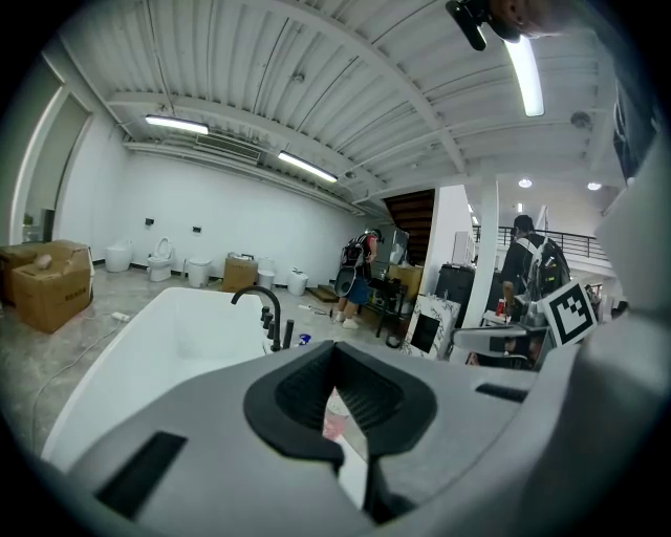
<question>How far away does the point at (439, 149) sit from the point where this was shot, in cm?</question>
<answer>Around 169.5 cm.</answer>
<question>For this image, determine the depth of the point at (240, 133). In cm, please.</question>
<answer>Maybe 195.8 cm.</answer>
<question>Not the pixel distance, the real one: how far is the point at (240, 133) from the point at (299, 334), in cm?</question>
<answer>Around 328.7 cm, point to point.</answer>
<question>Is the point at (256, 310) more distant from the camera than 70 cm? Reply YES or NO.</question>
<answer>YES</answer>
